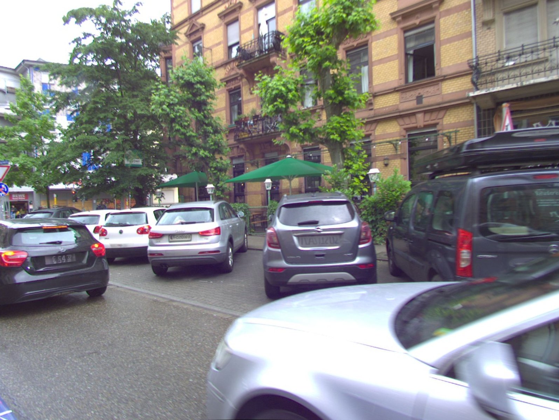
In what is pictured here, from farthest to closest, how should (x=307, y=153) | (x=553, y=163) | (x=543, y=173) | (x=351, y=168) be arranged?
(x=307, y=153), (x=351, y=168), (x=553, y=163), (x=543, y=173)

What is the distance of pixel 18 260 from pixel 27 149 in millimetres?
20068

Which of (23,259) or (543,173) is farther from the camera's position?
(23,259)

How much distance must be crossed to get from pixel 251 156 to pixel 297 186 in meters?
3.23

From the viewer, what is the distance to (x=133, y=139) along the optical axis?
18534 mm

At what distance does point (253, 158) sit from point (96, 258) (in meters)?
13.1

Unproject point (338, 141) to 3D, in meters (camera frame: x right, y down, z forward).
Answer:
(1.94, -2.20, 11.73)

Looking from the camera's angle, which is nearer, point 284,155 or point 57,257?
point 57,257

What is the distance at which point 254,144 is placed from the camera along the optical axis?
17.5 metres

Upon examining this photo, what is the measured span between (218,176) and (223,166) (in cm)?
63

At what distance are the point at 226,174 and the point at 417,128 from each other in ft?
27.4

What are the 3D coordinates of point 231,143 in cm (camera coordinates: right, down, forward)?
(-268, -358, 1912)

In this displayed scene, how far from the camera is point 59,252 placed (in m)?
5.08

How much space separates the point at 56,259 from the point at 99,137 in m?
13.3

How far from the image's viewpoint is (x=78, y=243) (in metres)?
5.47

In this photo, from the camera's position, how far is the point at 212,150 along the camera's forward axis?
50.4ft

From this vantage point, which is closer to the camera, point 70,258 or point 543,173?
point 543,173

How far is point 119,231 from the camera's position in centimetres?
878

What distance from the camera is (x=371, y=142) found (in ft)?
47.1

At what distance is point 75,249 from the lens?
5.35m

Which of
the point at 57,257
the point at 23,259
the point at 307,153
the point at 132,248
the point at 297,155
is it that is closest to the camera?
the point at 23,259

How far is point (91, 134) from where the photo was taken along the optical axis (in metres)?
18.2

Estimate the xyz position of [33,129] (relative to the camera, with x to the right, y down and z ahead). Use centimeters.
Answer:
(-1610, -514, 2166)
